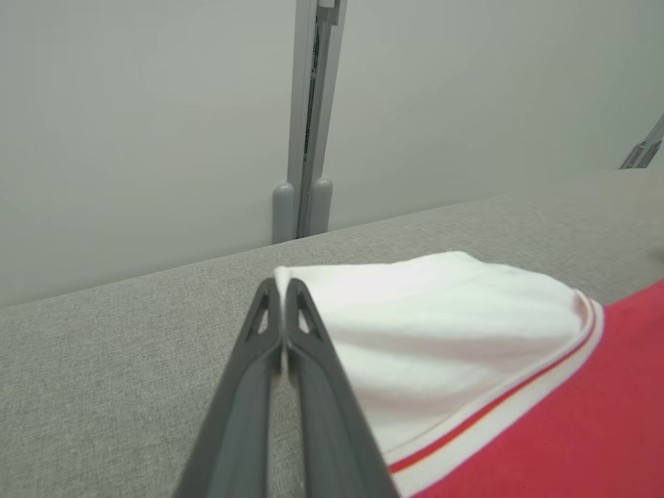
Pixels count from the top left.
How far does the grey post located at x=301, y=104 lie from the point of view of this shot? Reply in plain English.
The camera sees the grey post located at x=301, y=104 at a depth of 0.506 meters.
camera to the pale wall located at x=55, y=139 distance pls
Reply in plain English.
The z-distance from the camera to the pale wall located at x=55, y=139 is 0.374 meters.
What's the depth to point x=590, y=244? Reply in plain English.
In this image, the depth of point x=590, y=244 is roughly 0.330 meters.
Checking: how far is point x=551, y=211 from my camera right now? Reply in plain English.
Along the camera's viewing axis, point x=551, y=211 is 0.383 meters out.
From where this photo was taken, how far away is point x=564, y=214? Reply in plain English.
Relative to the camera, point x=564, y=214 sits at a depth of 0.377 meters.
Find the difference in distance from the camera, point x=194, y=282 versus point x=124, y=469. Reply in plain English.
Compared with point x=124, y=469, point x=194, y=282 is farther from the lens by 0.105 meters.
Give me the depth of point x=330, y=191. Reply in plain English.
The estimated depth of point x=330, y=191 from the camera is 0.621 meters.
